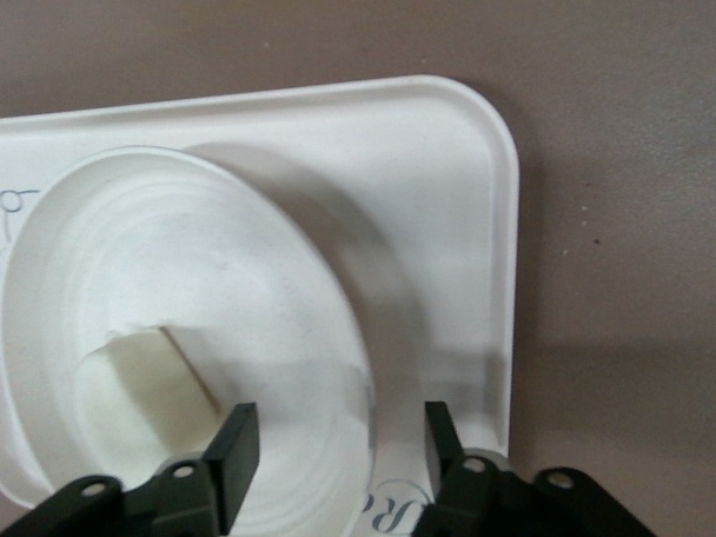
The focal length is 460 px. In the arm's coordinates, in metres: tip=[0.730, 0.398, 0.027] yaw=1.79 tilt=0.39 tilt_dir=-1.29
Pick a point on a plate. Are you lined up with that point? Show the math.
Plate: at (203, 244)
Going straight down, the gripper lands at: (360, 400)
Error right in the picture ≈ -0.075 m
Error up in the picture ≈ 0.061 m
Picture right, in the arm's axes = (cos(yaw), sin(yaw)) = (cos(1.79), sin(1.79)) = (-0.217, 0.976)
Picture up, in the arm's axes = (-sin(yaw), cos(yaw)) = (-0.976, -0.217)
Move = error right * picture right + error up * picture up = -0.075 * (-0.217, 0.976) + 0.061 * (-0.976, -0.217) = (-0.043, -0.086) m
Goal = tip + move = (0.730, 0.398) + (-0.043, -0.086) = (0.687, 0.312) m
Length of the move = sqrt((-0.043)^2 + (-0.086)^2) = 0.096 m
Lined up (within 0.02 m)? 0.096 >= 0.02, so no
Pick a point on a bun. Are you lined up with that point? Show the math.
Bun: at (137, 385)
Going straight down, the gripper lands at: (360, 400)
Error right in the picture ≈ -0.096 m
Error up in the picture ≈ 0.000 m
Picture right, in the arm's axes = (cos(yaw), sin(yaw)) = (cos(1.79), sin(1.79)) = (-0.217, 0.976)
Picture up, in the arm's axes = (-sin(yaw), cos(yaw)) = (-0.976, -0.217)
Move = error right * picture right + error up * picture up = -0.096 * (-0.217, 0.976) + 0.000 * (-0.976, -0.217) = (0.021, -0.094) m
Goal = tip + move = (0.730, 0.398) + (0.021, -0.094) = (0.751, 0.304) m
Length of the move = sqrt(0.021^2 + (-0.094)^2) = 0.096 m
Lined up (within 0.02 m)? 0.096 >= 0.02, so no
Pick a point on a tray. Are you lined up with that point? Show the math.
Tray: at (462, 207)
Going straight down, the gripper lands at: (360, 400)
Error right in the picture ≈ 0.038 m
Error up in the picture ≈ 0.077 m
Picture right, in the arm's axes = (cos(yaw), sin(yaw)) = (cos(1.79), sin(1.79)) = (-0.217, 0.976)
Picture up, in the arm's axes = (-sin(yaw), cos(yaw)) = (-0.976, -0.217)
Move = error right * picture right + error up * picture up = 0.038 * (-0.217, 0.976) + 0.077 * (-0.976, -0.217) = (-0.083, 0.020) m
Goal = tip + move = (0.730, 0.398) + (-0.083, 0.020) = (0.647, 0.418) m
Length of the move = sqrt((-0.083)^2 + 0.020^2) = 0.085 m
Lined up (within 0.02 m)? 0.085 >= 0.02, so no
